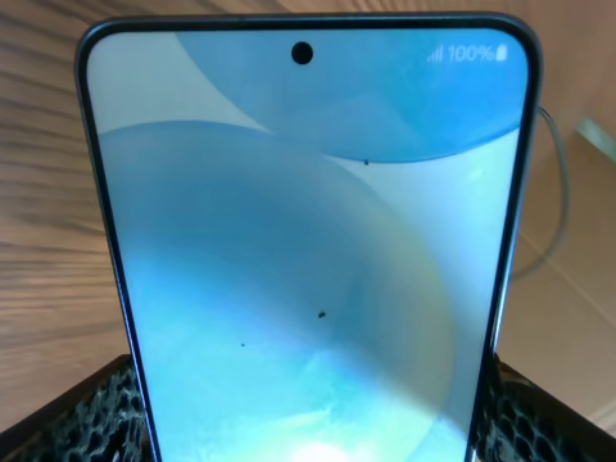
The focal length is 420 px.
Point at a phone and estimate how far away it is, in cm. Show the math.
Location: (308, 140)
Endpoints: (109, 242), (512, 236)
Size in pixels = √((512 - 109)² + (242 - 236)²) = 403 px
True size ≈ 7.5 cm
Depth = focal length · true size / size in pixels = 420 · 7.5 / 403 = 7.8 cm
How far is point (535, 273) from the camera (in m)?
0.83
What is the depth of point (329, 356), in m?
0.09
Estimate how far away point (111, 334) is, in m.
0.24
